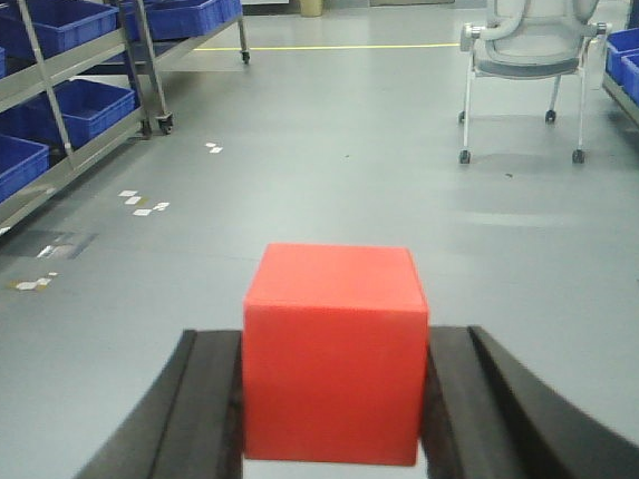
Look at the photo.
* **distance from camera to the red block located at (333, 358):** 10cm
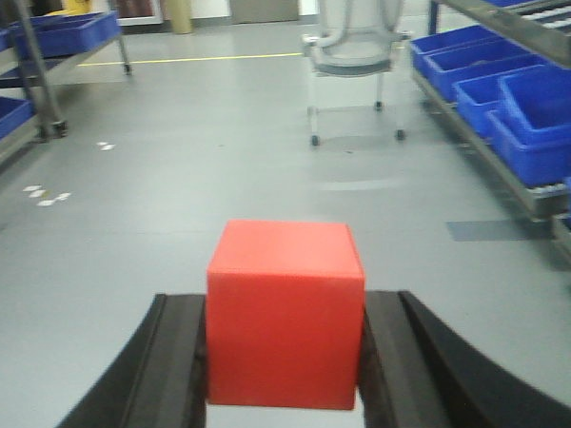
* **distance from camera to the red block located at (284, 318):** 11cm
